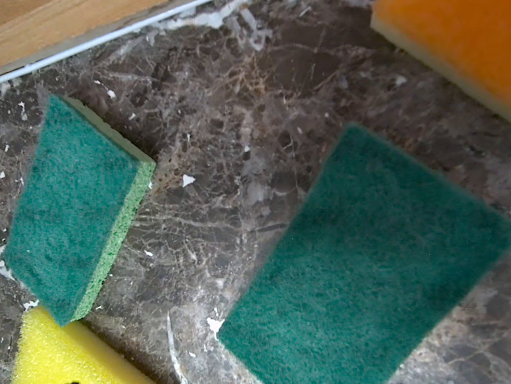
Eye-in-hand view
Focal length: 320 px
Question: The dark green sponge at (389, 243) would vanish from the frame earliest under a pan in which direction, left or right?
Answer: left

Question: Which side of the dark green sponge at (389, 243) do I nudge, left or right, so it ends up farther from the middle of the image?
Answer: left

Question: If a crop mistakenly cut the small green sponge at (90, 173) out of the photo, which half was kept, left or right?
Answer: right

